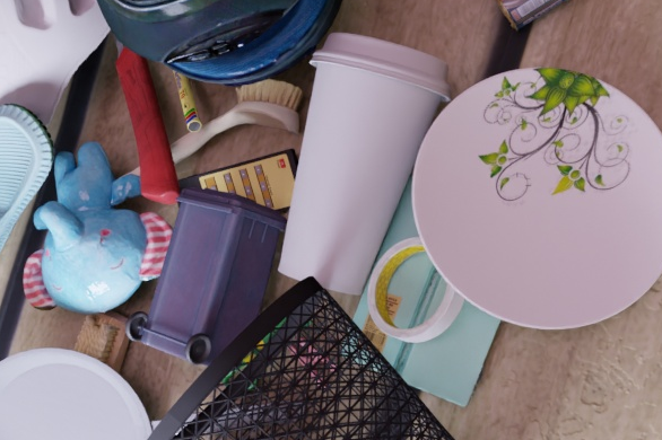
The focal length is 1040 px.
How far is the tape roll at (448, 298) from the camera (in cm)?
92.1
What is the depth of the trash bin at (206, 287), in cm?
98.6
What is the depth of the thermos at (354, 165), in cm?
95.6
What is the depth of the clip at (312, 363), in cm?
99.2
